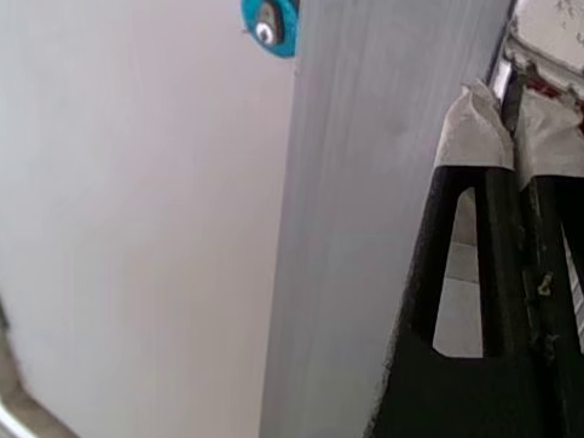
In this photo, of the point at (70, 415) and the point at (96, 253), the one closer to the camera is the point at (96, 253).
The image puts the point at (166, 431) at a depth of 975 millimetres.
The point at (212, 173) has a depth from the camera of 613 millimetres.
